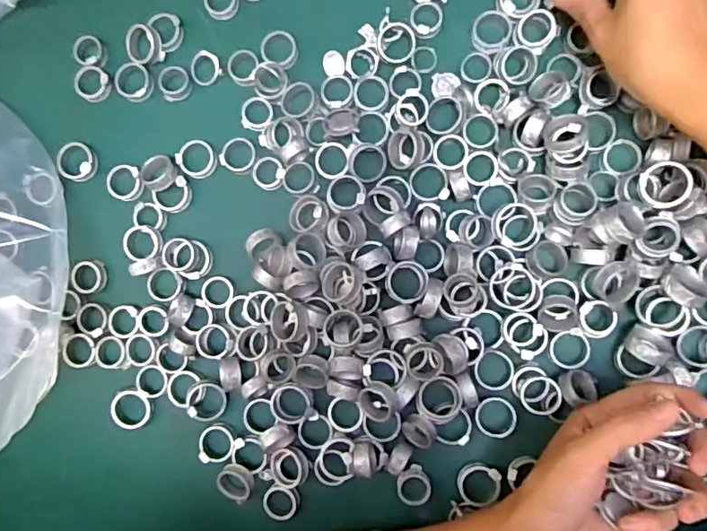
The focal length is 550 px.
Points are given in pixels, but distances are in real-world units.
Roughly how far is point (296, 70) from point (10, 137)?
0.21 m

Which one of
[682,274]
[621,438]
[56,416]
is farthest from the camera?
[56,416]

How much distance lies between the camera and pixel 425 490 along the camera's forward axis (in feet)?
1.21

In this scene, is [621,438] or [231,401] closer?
[621,438]

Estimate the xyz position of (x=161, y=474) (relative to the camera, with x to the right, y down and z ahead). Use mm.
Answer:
(-145, 157, 400)

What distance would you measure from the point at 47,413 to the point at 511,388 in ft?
1.10

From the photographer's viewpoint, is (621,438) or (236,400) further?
(236,400)

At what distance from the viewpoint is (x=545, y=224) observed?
1.239ft

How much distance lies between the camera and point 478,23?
1.291 feet

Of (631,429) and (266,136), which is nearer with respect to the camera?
(631,429)

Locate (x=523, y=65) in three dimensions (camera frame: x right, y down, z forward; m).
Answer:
(0.113, -0.134, 0.389)

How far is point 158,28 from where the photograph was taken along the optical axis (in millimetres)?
406

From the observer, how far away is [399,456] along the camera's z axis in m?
0.36

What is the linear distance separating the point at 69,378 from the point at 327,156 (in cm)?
25.0

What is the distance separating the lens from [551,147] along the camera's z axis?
1.210 feet

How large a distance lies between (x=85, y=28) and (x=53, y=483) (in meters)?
0.35

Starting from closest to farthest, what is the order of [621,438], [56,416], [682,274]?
[621,438] < [682,274] < [56,416]

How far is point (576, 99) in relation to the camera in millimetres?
382

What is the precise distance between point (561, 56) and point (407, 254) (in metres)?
0.17

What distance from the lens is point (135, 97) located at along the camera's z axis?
40.6cm

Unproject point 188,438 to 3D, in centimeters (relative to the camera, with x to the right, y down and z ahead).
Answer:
(-12.3, 12.8, 39.8)

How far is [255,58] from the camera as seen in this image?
39.8 centimetres

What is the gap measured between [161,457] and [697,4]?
43.8 cm
